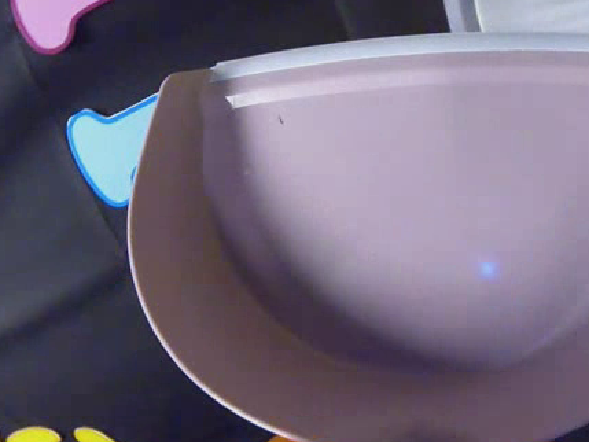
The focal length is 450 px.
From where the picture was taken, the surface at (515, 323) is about 0.115 m away.
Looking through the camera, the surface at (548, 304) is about 0.113 m away.
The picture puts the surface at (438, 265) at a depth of 0.127 m.
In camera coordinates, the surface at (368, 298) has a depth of 0.133 m.
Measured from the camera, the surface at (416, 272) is 0.129 m away.
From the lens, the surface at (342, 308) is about 0.135 m away.
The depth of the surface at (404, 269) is 0.130 m.
